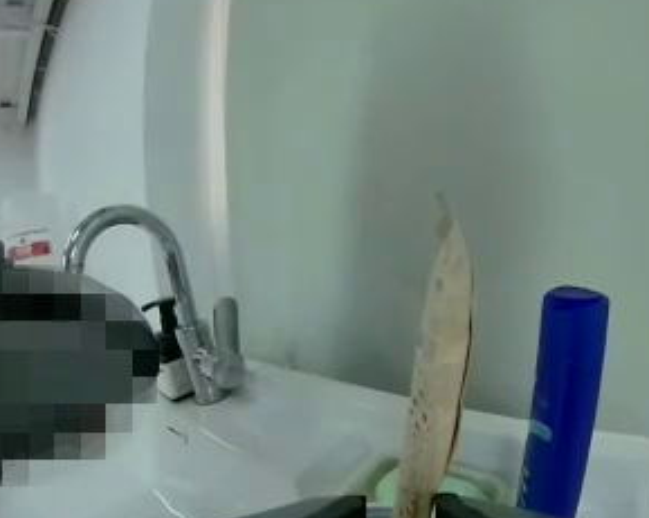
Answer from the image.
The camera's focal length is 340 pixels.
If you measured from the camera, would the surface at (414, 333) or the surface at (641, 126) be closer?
The surface at (641, 126)

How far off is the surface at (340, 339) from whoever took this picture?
0.540 meters

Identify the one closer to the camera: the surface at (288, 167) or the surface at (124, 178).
The surface at (288, 167)

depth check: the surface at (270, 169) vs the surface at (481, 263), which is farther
The surface at (270, 169)

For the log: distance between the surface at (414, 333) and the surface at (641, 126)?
0.368 meters

